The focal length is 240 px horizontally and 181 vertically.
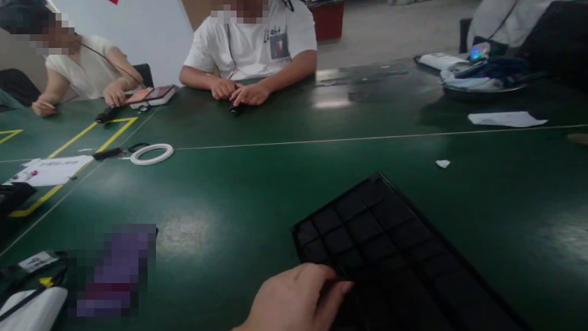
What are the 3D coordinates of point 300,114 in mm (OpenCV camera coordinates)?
(15, -191, 699)

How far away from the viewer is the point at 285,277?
0.219 metres

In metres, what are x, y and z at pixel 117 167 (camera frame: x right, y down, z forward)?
(-0.442, 0.004, 0.530)

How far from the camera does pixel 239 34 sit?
0.977 metres

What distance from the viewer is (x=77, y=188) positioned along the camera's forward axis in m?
0.480

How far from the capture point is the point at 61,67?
1117 mm

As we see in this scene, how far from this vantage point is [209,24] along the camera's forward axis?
95.1 cm

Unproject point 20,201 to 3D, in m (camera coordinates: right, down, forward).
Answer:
(-0.587, 0.101, 0.414)

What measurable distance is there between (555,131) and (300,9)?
0.899m

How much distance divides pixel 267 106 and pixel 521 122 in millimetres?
592

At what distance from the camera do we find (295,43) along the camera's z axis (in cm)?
95.3

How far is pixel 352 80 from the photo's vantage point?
0.888 meters

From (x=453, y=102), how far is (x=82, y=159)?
100.3cm

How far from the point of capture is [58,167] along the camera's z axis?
0.571m

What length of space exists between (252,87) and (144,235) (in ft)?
2.122

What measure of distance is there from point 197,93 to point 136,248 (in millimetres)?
859

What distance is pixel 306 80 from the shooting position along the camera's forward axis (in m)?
0.922

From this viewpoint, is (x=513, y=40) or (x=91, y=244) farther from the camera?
(x=513, y=40)

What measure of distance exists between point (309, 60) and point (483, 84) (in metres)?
0.561
